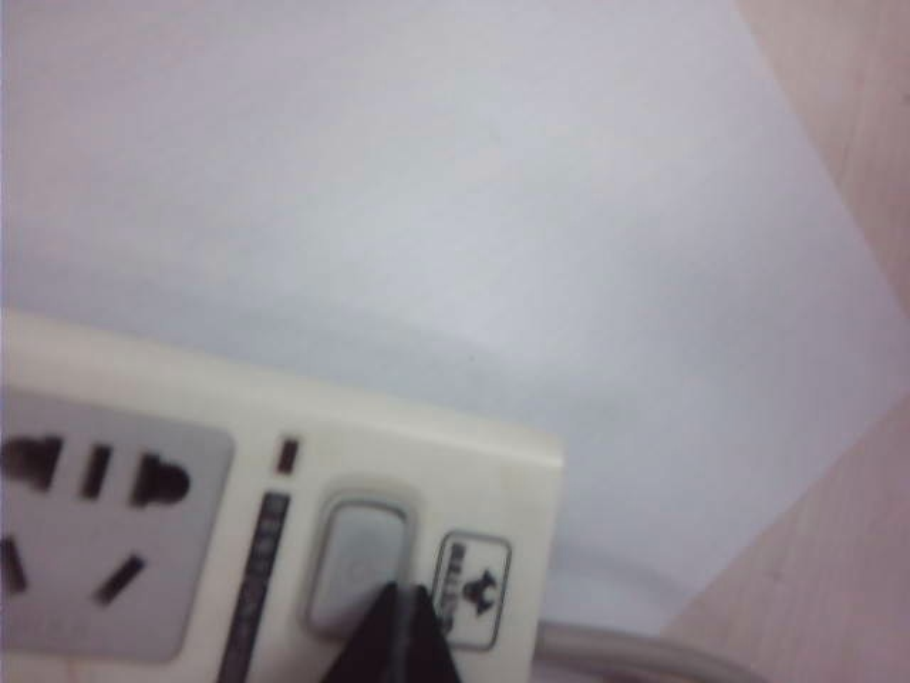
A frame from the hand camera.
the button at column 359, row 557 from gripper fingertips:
1.0 cm
